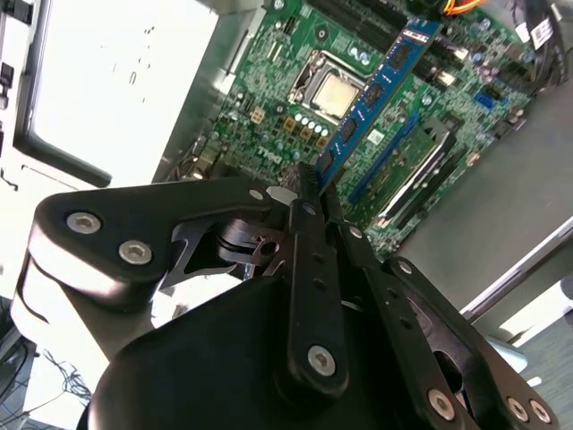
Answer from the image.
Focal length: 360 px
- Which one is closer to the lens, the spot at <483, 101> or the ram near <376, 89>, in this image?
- the ram near <376, 89>
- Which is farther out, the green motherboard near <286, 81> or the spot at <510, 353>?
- the spot at <510, 353>
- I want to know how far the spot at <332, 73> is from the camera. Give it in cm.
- ~31.3 centimetres
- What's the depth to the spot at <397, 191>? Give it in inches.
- ~11.7 inches
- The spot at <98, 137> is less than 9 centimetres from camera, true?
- no
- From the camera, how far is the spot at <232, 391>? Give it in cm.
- ~6.1 centimetres
